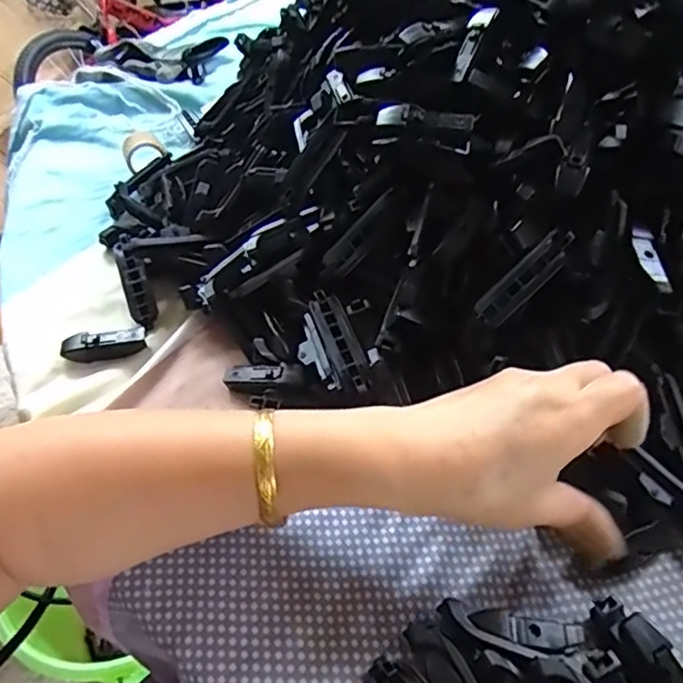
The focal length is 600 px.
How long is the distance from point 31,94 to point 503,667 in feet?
2.149

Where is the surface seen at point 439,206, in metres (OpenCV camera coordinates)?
(0.057, -0.078, 0.348)

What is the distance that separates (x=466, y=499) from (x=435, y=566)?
2.66 inches

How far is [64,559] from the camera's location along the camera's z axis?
271mm

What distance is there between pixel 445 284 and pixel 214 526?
176mm

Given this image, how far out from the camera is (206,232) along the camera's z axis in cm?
41.8

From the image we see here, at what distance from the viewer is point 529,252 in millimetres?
330

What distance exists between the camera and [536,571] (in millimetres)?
298

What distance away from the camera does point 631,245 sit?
1.041 feet

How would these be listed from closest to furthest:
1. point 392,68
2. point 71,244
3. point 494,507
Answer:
point 494,507, point 392,68, point 71,244

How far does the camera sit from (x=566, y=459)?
25.9 centimetres

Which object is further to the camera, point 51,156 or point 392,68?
point 51,156

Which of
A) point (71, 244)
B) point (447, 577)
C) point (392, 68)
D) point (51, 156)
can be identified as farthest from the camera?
point (51, 156)

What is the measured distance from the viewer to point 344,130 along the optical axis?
35.7cm

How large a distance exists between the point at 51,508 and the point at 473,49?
1.097 feet

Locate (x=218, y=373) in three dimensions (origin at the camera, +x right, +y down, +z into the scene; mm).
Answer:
(-77, 20, 373)

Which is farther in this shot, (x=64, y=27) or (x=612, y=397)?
(x=64, y=27)

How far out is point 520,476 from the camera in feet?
0.823

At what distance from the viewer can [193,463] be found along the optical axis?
0.261 m

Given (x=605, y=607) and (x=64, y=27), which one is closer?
(x=605, y=607)

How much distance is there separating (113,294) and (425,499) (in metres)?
0.285

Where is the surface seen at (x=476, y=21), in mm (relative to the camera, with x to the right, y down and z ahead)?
(80, -191, 357)

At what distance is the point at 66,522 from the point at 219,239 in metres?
0.213
